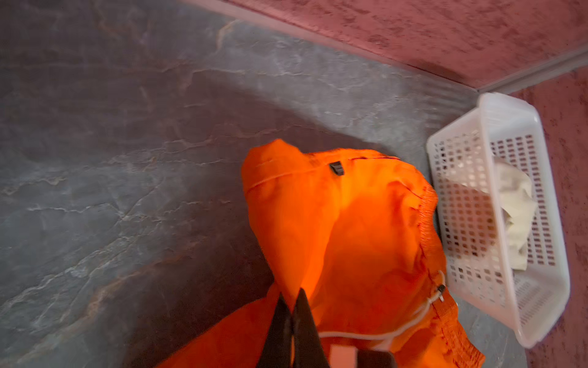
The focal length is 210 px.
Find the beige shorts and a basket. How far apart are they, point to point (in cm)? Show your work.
Beige shorts: at (515, 204), depth ~ 36.7 cm
Basket: at (509, 105), depth ~ 35.2 cm
Offset in the image plane ~ 16.1 cm
Depth offset = 36.7 - 35.2 = 1.5 cm
Total distance = sqrt(offset in the image plane**2 + depth offset**2) = sqrt(16.1**2 + 1.5**2) = 16.2 cm
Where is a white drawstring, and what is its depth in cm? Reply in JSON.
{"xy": [397, 331], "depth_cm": 27.9}
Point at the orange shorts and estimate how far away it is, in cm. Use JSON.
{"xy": [366, 238], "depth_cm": 29.9}
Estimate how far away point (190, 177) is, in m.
0.209
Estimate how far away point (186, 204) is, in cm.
20.5
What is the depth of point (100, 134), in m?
0.180
